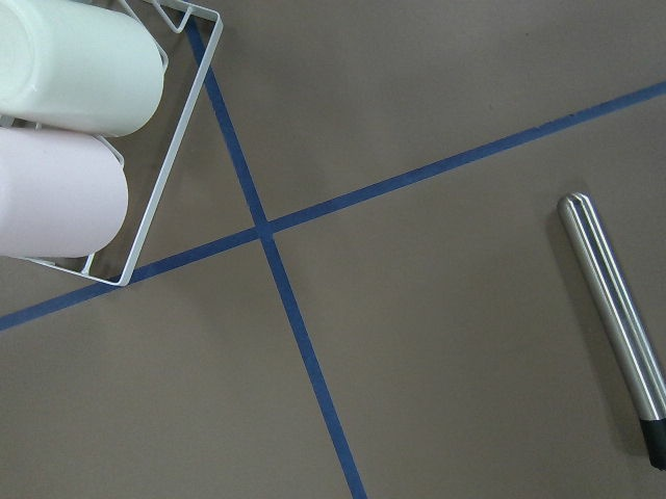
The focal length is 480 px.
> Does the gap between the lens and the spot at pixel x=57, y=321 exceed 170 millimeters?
Yes
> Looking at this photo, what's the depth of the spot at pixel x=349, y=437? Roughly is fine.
355 millimeters
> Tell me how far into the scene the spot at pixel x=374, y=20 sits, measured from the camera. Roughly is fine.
396 millimeters
